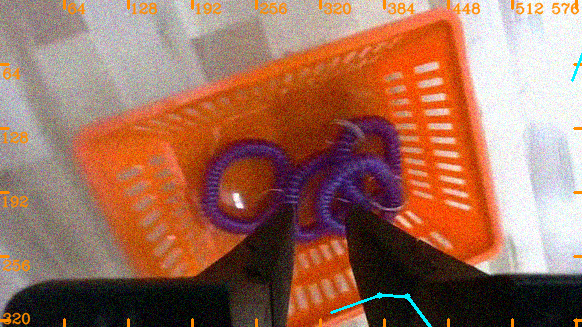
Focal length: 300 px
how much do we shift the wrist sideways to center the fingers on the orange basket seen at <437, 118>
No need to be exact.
57 mm to the right.
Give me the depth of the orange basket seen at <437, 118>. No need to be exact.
141 mm.
